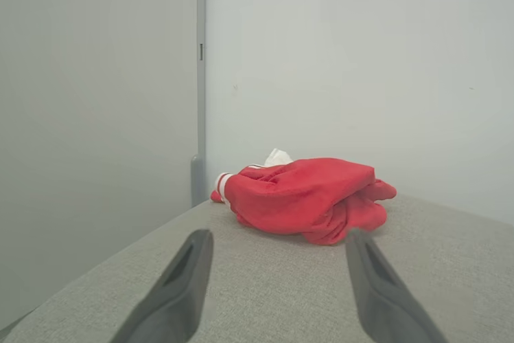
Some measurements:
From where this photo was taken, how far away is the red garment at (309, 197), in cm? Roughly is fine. 35 centimetres from the camera.
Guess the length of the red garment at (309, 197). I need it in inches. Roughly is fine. around 8 inches
